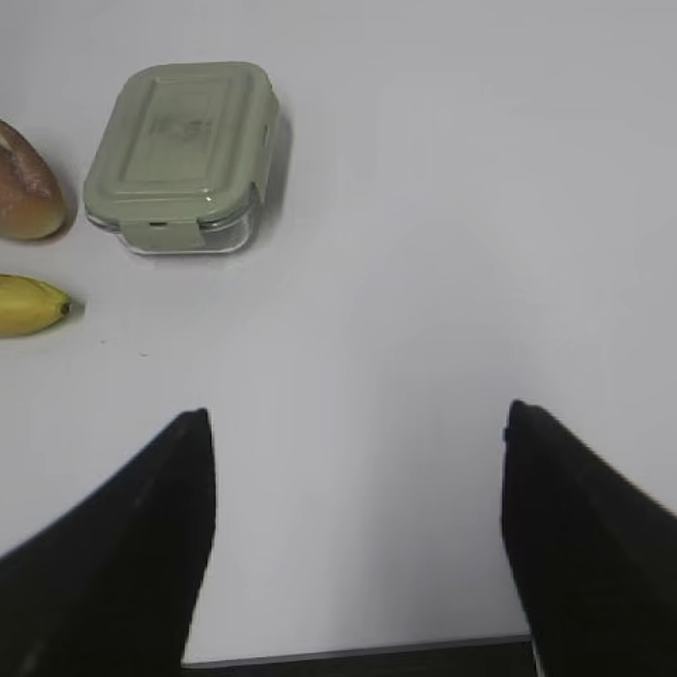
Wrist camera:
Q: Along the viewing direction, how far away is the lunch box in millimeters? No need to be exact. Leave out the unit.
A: 416
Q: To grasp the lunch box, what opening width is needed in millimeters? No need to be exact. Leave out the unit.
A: 107
